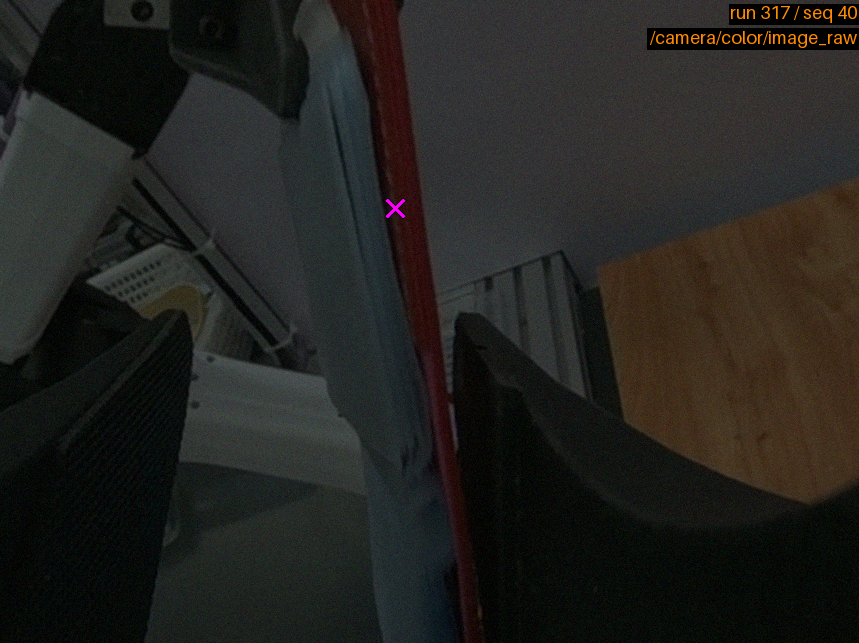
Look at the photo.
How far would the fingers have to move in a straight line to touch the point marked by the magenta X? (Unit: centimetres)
~4.4 cm.
